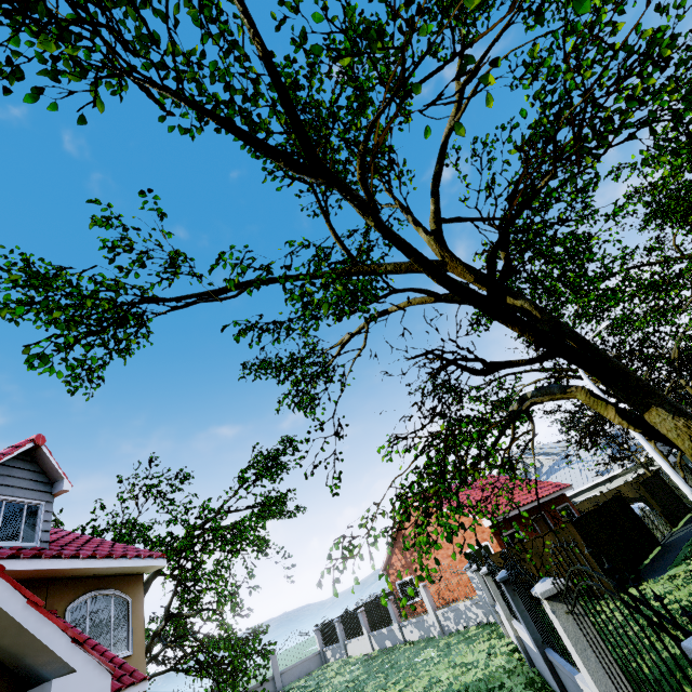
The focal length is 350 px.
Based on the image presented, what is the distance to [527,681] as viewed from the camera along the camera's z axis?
29.9 ft

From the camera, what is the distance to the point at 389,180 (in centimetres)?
845

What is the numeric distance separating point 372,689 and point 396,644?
24.3 feet

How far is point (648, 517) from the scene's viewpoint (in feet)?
57.5

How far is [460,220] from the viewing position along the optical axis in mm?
8414

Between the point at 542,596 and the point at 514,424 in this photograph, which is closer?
the point at 542,596

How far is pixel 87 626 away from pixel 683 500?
98.5ft

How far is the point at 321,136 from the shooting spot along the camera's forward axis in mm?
6871

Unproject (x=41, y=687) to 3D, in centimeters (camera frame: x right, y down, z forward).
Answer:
(-198, 222, 226)

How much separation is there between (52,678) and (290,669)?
1196 inches

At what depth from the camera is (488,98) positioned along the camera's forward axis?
2812 mm

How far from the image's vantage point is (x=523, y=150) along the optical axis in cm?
509

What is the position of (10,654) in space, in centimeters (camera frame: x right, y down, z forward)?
(-223, 205, 229)

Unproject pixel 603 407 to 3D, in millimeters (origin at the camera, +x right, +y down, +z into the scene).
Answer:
(4271, 1012, 5730)

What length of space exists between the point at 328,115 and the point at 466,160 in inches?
171

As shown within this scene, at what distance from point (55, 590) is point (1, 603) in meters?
9.22

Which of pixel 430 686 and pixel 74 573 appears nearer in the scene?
pixel 74 573

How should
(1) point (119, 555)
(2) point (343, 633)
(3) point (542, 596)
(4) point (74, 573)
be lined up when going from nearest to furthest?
1. (3) point (542, 596)
2. (4) point (74, 573)
3. (1) point (119, 555)
4. (2) point (343, 633)

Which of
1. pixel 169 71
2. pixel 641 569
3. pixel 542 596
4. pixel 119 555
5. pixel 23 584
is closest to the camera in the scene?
pixel 169 71

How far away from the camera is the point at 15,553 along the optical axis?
745 centimetres

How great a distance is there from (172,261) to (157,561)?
32.4 ft

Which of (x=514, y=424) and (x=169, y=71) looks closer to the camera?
(x=169, y=71)

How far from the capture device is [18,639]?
2270 mm
